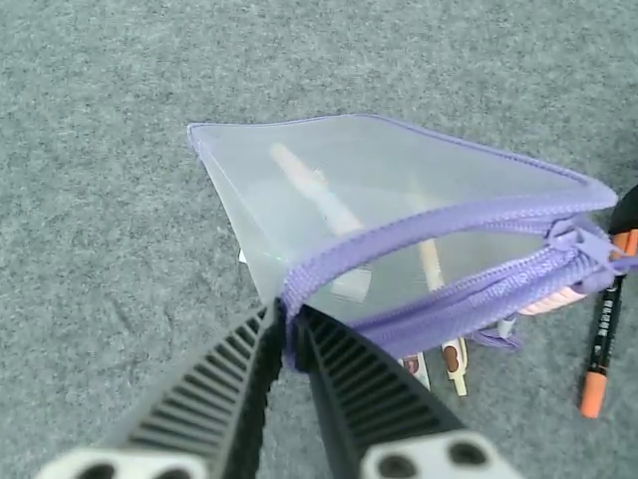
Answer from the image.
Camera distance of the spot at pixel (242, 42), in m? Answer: 0.346
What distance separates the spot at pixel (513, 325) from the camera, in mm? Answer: 293
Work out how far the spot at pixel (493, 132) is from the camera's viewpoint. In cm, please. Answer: 33.8
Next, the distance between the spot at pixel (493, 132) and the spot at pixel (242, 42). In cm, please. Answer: 20.2
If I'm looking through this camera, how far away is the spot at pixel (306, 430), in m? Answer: 0.264
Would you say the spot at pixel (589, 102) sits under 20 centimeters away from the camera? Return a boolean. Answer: false
